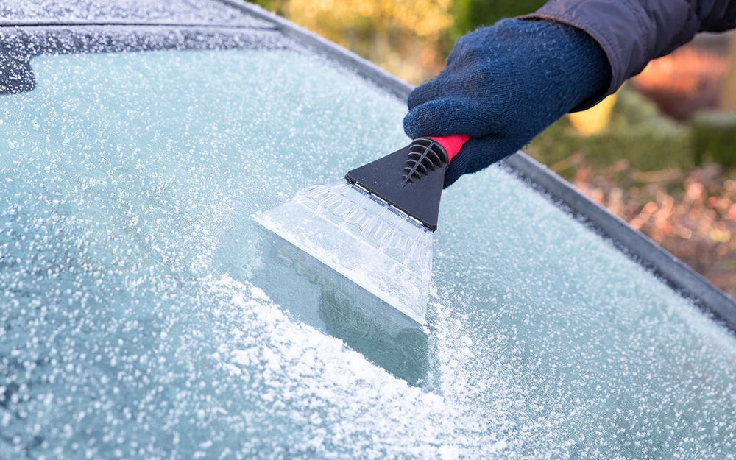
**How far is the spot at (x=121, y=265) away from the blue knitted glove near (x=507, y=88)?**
~23.3 centimetres.

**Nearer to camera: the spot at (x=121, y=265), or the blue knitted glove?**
The spot at (x=121, y=265).

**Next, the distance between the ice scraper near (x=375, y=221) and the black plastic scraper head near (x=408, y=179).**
~2.8 centimetres.

